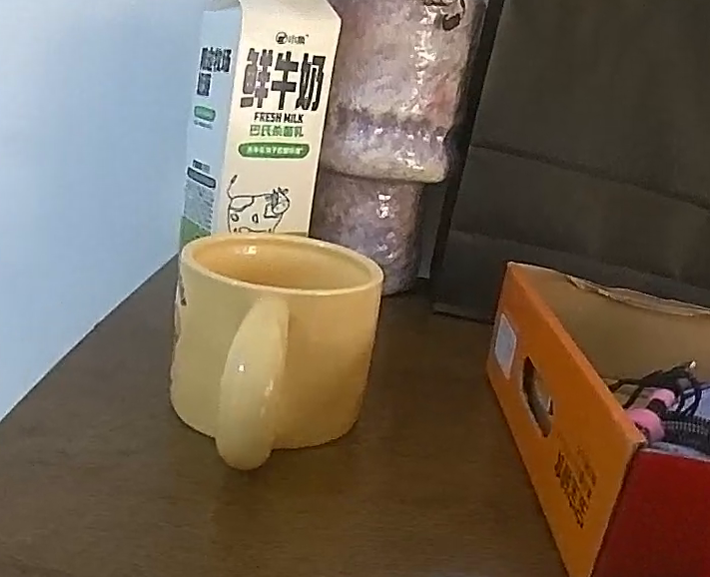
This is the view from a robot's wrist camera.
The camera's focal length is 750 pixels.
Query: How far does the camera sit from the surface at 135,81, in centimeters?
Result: 65.5 centimeters
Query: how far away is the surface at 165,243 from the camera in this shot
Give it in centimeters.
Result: 69.4 centimeters
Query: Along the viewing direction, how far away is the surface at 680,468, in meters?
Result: 0.228 meters
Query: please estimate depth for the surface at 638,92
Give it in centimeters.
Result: 51.9 centimeters
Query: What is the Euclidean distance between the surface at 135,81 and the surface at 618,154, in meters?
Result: 0.425 meters
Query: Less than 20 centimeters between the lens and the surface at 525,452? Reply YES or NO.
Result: NO
